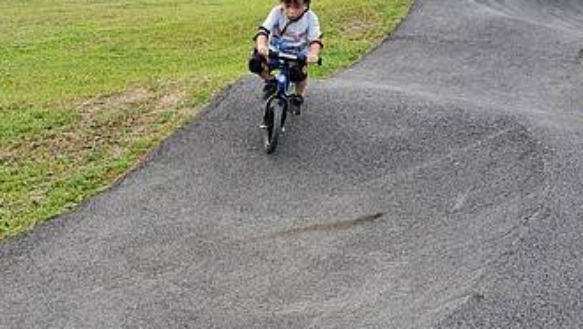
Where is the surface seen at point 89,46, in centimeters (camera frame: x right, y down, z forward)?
(-395, -230, 1595)

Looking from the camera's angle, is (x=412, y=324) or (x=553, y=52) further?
(x=553, y=52)

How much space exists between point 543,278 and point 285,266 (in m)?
2.13

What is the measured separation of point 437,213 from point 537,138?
184 centimetres

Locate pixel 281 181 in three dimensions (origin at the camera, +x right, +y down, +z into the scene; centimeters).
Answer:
(-11, 18, 892)

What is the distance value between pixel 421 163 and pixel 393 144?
0.58 meters

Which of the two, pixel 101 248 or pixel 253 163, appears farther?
pixel 253 163

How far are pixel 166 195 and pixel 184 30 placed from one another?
8.92 metres

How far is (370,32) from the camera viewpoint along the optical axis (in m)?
15.3

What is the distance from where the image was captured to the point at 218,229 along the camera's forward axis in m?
7.94

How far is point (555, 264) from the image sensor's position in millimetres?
6396

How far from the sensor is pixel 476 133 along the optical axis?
375 inches

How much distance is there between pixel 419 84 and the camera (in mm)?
12576

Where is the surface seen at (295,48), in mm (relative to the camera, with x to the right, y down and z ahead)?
(45, -1290, 9277)

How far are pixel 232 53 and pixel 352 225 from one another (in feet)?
24.9

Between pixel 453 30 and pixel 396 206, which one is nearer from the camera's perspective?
pixel 396 206

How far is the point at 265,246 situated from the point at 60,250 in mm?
1896

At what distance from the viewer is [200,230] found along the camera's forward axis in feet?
26.0

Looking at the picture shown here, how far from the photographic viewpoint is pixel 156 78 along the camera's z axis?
12507mm

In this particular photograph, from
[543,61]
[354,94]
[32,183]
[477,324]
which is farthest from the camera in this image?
[543,61]

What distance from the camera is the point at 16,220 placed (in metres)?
8.10

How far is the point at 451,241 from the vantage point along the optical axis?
23.8 feet

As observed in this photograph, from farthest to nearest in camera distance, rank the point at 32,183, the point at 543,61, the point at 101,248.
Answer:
the point at 543,61, the point at 32,183, the point at 101,248
